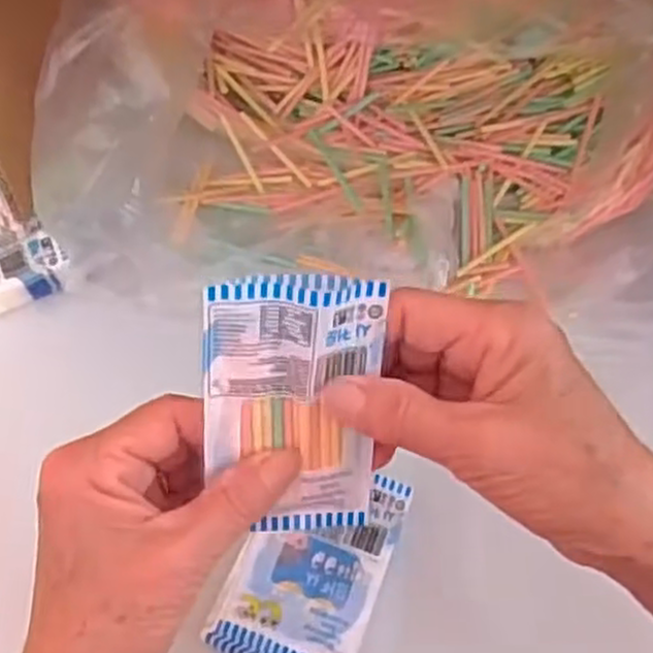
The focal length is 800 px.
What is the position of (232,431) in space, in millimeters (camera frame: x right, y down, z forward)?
(-33, 37, 282)

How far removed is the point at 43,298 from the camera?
1.500ft

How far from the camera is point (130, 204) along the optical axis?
42.4 cm

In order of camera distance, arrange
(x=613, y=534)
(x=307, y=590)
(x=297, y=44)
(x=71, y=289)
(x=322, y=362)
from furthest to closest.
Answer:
(x=297, y=44)
(x=71, y=289)
(x=307, y=590)
(x=322, y=362)
(x=613, y=534)

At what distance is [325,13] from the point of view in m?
0.486

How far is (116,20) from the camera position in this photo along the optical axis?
37.9 centimetres

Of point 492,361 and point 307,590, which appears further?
point 307,590

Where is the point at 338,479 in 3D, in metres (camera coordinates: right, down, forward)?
(0.005, 0.057, 0.298)

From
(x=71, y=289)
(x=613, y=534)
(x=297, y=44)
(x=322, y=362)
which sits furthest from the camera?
(x=297, y=44)

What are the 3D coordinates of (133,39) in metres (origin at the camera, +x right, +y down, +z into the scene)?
(-0.092, -0.136, 0.384)

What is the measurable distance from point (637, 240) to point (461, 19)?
17.1cm

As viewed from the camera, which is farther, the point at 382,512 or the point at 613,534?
the point at 382,512

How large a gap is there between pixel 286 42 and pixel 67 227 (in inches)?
8.52

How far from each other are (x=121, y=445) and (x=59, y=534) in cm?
3.6

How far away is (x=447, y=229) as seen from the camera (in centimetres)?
45.9

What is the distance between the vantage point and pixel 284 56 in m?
0.522

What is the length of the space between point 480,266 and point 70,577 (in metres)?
0.311

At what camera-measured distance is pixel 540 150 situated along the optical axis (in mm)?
512

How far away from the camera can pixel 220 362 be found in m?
0.269

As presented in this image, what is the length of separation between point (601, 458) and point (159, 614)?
5.92 inches

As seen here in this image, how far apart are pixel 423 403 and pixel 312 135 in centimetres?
28.1

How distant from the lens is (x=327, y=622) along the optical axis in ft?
1.262

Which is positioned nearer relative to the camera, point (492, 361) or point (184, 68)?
point (492, 361)
